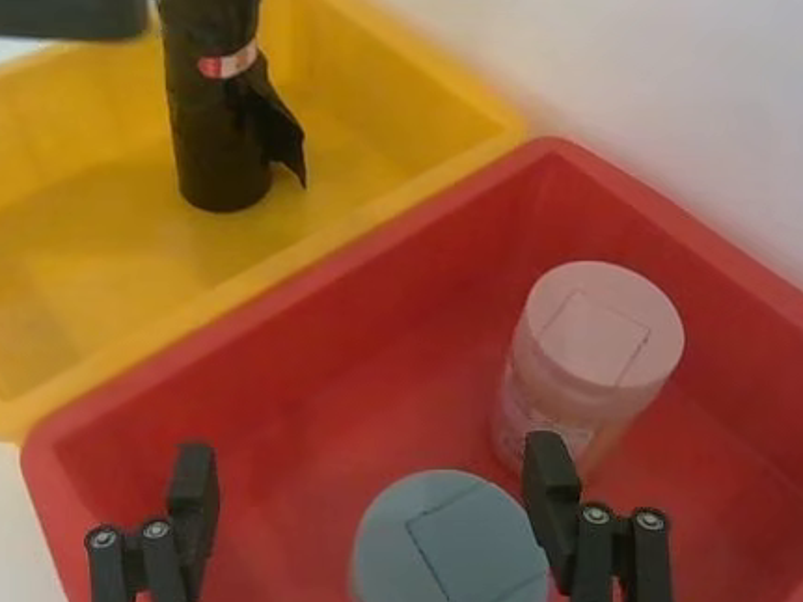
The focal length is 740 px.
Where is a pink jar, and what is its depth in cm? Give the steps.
Pixel: (600, 334)
Edge pixels: (513, 348), (653, 399)
Size in pixels = sqrt((653 - 513)^2 + (399 - 348)^2) = 149 px
Actual size: about 4.5 cm
Distance from the camera = focal length * actual size / size in pixels = 740 * 4.5 / 149 = 22.3 cm
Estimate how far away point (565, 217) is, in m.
0.309
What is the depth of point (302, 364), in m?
0.278
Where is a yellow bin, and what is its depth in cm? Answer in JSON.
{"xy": [41, 256], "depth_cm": 35.0}
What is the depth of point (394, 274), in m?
0.279
